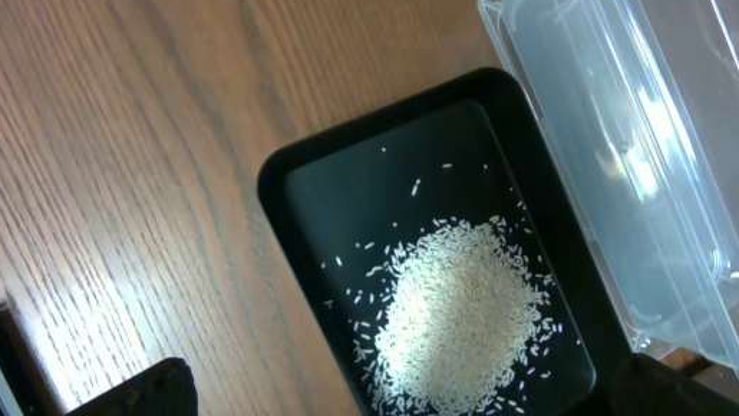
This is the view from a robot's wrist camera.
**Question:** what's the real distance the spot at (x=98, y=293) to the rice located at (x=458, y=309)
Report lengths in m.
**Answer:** 0.23 metres.

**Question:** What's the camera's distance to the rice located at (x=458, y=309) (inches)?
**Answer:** 13 inches.

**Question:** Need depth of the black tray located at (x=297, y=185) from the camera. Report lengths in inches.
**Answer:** 12 inches.

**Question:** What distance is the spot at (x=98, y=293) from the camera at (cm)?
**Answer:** 28 centimetres.

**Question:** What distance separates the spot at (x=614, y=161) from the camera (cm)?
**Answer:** 29 centimetres.

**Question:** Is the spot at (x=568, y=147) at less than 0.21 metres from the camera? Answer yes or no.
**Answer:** No.

